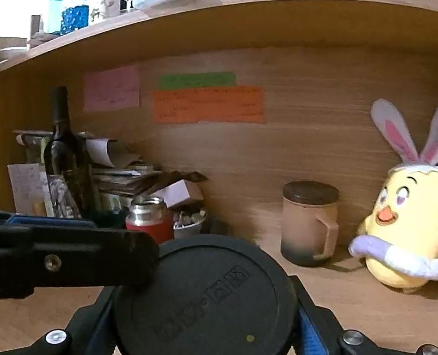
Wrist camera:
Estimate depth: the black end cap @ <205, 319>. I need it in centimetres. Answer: Roughly 8.3 cm from the viewpoint.
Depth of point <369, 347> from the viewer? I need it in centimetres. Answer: Looks like 6.6 cm.
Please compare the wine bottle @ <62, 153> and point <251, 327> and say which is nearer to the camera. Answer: Point <251, 327> is nearer the lens.
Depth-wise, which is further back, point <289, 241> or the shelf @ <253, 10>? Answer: The more distant is point <289, 241>.
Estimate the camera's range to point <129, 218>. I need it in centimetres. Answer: I'd estimate 34.7 cm.
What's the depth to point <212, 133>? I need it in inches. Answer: It's about 20.0 in away.
